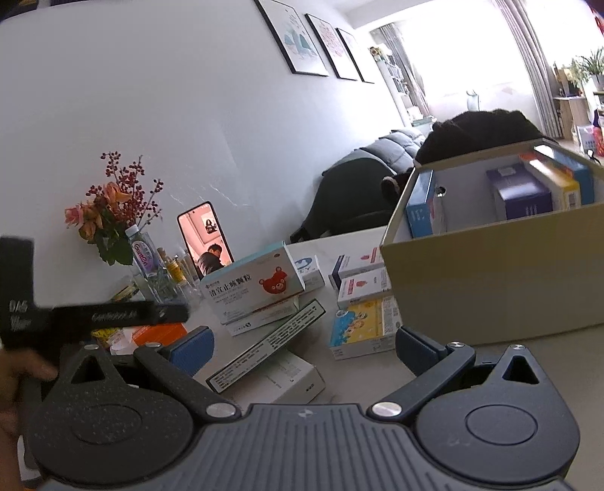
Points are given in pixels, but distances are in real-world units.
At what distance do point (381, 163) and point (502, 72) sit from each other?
394.1 cm

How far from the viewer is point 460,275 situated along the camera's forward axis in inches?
7.45

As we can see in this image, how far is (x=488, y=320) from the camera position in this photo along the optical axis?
0.195m

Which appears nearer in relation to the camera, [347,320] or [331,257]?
[347,320]

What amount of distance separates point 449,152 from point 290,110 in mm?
882

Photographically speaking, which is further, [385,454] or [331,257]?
[331,257]

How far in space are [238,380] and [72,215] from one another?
1.679 ft

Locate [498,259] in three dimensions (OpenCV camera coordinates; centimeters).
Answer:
(14.0, -0.2, 16.8)

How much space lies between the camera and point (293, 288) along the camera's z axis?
0.409 metres

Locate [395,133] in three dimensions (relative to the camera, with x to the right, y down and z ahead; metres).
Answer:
(0.909, -1.278, 2.505)

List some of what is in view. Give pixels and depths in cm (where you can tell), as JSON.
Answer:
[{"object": "glass vase", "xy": [142, 286]}, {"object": "teal-and-white bear box", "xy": [257, 289], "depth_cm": 40.4}, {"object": "phone", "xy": [206, 242], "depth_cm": 50.0}, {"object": "long flat white box", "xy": [264, 348], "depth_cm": 26.6}, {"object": "grey sofa", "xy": [393, 149], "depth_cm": 203.2}, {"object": "yellow box", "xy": [364, 327], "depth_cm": 28.4}]

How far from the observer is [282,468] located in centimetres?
3.8

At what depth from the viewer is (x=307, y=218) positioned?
1.280 m

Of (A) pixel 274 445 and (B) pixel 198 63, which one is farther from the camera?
(B) pixel 198 63

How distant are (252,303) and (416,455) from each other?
384 mm

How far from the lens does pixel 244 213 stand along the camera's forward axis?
40.77 inches

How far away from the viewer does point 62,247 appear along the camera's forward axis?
510 millimetres

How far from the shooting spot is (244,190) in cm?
105.0
